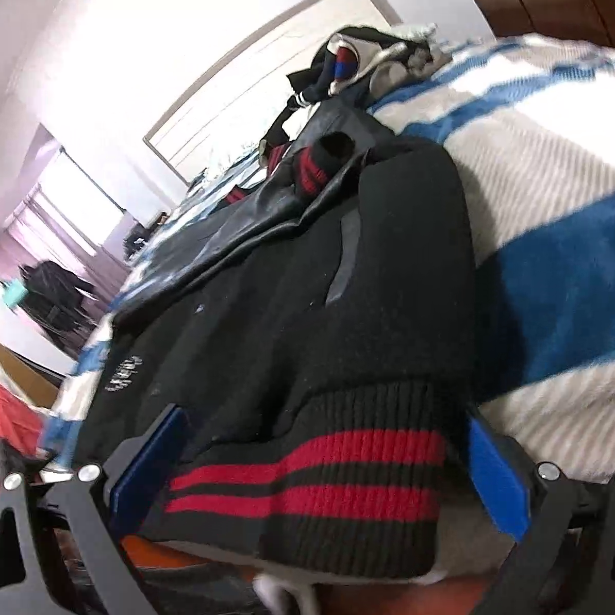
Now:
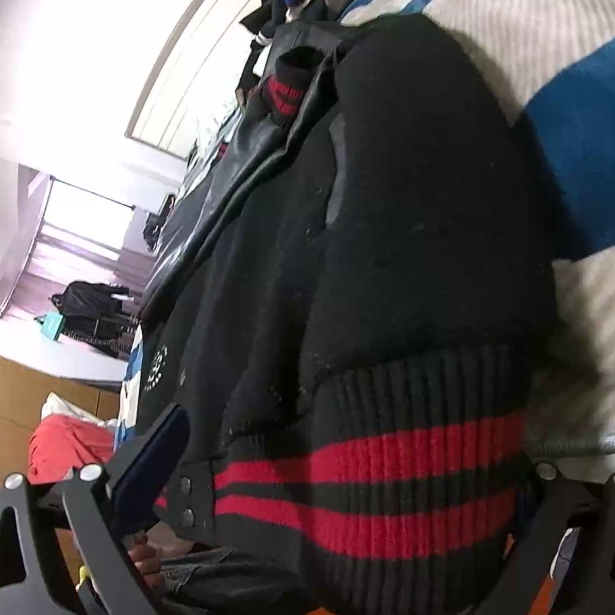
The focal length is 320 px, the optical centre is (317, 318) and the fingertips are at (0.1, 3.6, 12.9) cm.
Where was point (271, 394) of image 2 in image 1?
[257, 414]
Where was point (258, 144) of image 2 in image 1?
[275, 208]
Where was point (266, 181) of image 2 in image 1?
[272, 242]
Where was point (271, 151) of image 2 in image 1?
[286, 219]
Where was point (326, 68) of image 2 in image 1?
[354, 165]
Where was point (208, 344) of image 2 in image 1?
[193, 366]
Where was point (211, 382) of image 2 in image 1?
[190, 400]
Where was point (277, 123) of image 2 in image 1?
[297, 196]
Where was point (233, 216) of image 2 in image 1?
[233, 263]
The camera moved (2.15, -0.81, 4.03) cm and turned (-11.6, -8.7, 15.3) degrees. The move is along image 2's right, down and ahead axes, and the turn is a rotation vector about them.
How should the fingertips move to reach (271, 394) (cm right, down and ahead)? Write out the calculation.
Same point in image 1: (257, 414)
Lens distortion: small
With the camera's turn undone = (257, 414) rotated by (11.6, 8.7, -15.3) degrees = (325, 352)
Disparity in x = 325 − 271 = 54 px
Pixels from centre = 325 − 317 = 8 px
Depth = (focal length × move right − pixels from centre × move ahead) / disparity = (320 × 2.15 − 8 × 4.03) / 54 = (688 − 32.24) / 54 = 655.76 / 54 = 12.1 cm
Right of the camera = (x − centre x) × depth / focal length = (271 − 317) × 12.1 / 320 = -1.7 cm
Down from the camera = (y − centre y) × depth / focal length = (394 − 318) × 12.1 / 320 = 2.9 cm
From the fingertips = (right, down, depth) − fingertips = (-1.7, 2.9, 12.1) − (0.1, 3.6, 12.9) = (-1.8, -0.7, -0.8) cm
Between the fingers? yes
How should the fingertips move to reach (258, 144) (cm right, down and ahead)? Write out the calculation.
Same point in image 1: (275, 208)
Lens distortion: too large to triangulate
Estimated depth ≈ 28.3 cm
Right of the camera ≈ -6.0 cm
Down from the camera ≈ -17.5 cm
From the fingertips = (right, down, depth) − fingertips = (-6.0, -17.5, 28.3) − (0.1, 3.6, 12.9) = (-6.1, -21.1, 15.4) cm
Between the fingers? no
